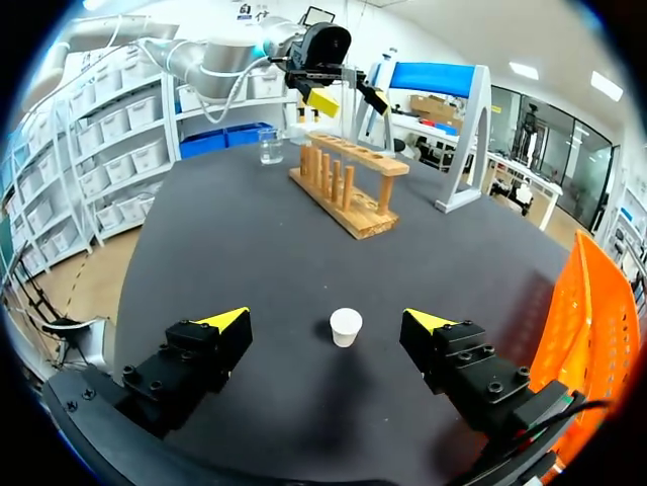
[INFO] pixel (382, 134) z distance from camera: 286.2 cm
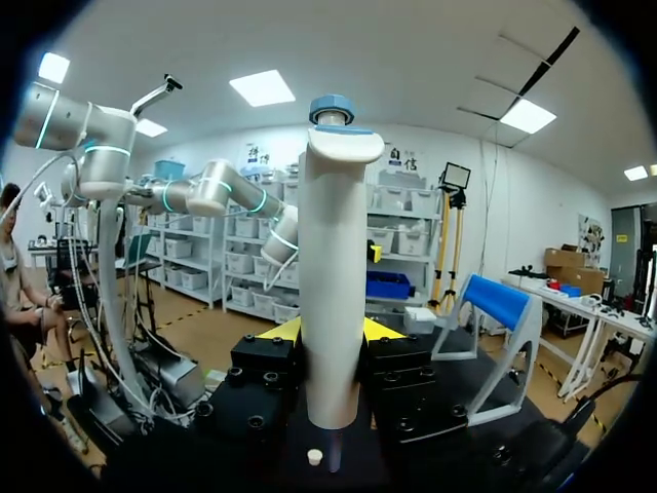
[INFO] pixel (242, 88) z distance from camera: 182.2 cm
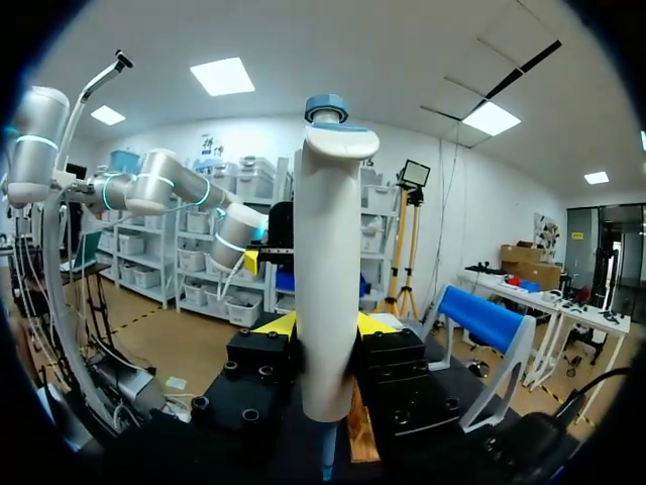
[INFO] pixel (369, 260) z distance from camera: 250.0 cm
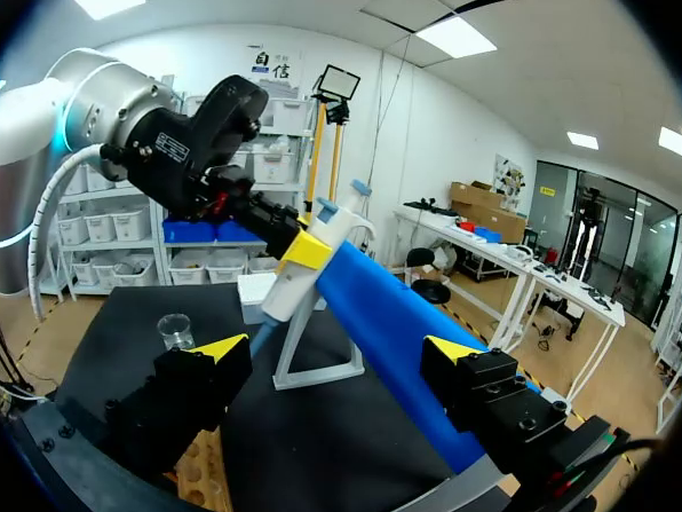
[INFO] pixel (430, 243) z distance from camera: 313.7 cm
